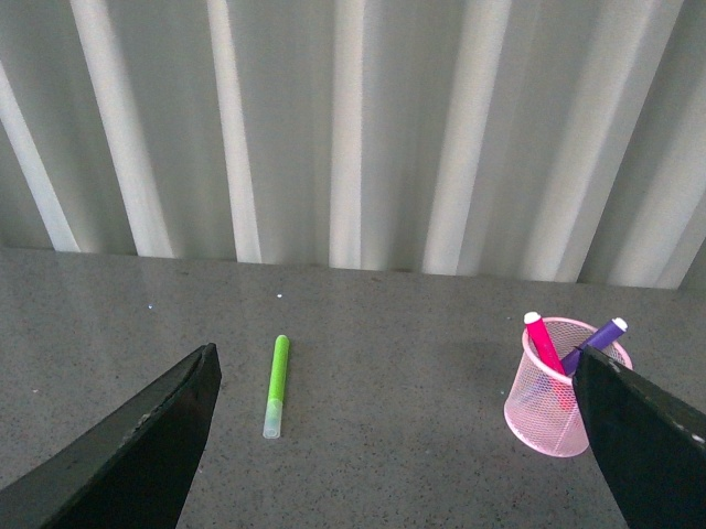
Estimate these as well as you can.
For the fingertips to be even with the lime-green marker, the arm must advance 25.3 centimetres.
The gripper's vertical error to the lime-green marker, expressed in its own frame, is 25.8 centimetres down.
To be in line with the lime-green marker, the fingertips should slide 8.9 centimetres to the left.
